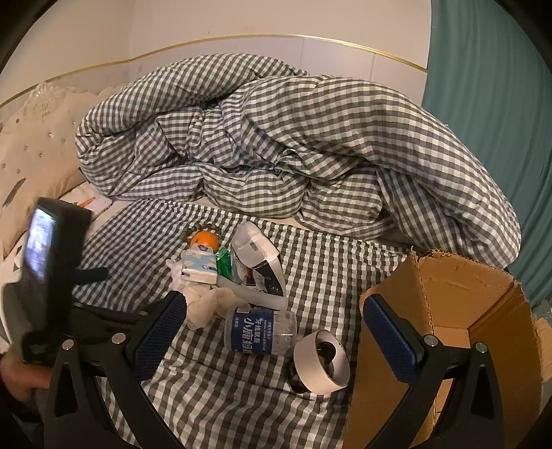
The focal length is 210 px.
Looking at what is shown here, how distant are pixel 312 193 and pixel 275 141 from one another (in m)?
0.134

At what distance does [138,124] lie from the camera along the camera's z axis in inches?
16.29

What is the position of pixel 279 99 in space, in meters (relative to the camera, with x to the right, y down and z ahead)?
(0.006, -0.243, 0.340)

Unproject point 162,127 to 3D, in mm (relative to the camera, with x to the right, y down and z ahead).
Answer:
(-281, -258, 428)

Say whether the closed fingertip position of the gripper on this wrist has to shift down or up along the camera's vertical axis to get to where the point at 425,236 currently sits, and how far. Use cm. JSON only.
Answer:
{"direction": "up", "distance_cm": 2.9}

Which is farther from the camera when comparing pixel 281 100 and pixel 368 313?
pixel 281 100

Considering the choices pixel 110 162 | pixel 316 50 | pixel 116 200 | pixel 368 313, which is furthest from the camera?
pixel 316 50

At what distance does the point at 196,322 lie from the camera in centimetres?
25.8

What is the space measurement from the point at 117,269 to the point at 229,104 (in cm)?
42.6

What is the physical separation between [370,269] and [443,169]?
0.229 metres

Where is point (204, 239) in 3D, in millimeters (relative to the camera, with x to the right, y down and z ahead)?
(-129, 13, 372)

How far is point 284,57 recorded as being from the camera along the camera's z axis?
90.8 centimetres

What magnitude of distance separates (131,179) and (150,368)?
1.883 feet

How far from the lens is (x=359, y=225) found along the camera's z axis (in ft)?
1.380

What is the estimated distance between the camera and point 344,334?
0.282 meters

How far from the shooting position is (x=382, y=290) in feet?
0.773

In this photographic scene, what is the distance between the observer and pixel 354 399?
164 mm

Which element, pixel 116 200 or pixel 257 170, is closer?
pixel 257 170

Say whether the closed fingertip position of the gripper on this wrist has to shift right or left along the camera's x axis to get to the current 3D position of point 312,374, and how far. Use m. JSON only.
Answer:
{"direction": "right", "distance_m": 0.037}

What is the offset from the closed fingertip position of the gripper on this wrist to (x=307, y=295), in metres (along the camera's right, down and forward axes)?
(0.051, 0.069, 0.212)

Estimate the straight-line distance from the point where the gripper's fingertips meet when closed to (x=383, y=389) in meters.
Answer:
0.145

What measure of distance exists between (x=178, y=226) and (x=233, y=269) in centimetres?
22.8

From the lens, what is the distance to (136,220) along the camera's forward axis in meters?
0.449

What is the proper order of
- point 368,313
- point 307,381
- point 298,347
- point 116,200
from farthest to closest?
point 116,200, point 298,347, point 307,381, point 368,313

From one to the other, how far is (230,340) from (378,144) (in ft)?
1.214

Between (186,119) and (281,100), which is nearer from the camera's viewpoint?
(281,100)

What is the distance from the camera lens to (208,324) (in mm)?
283
